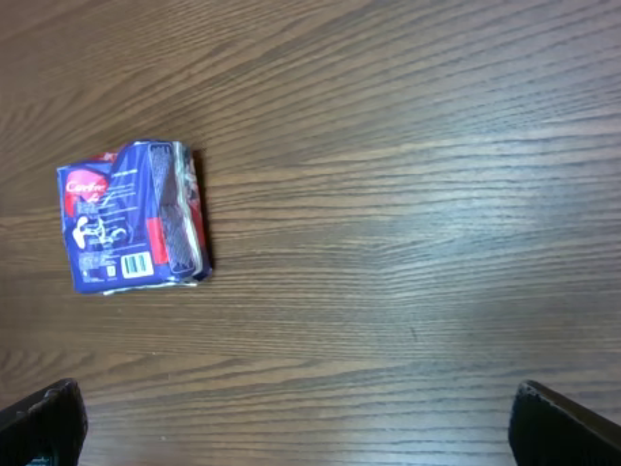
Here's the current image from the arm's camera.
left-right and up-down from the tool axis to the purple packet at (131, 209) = left 13.9 cm, then down 5.6 cm
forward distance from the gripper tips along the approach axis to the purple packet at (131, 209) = 27.3 cm
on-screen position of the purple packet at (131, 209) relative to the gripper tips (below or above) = above
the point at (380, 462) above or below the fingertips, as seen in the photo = below
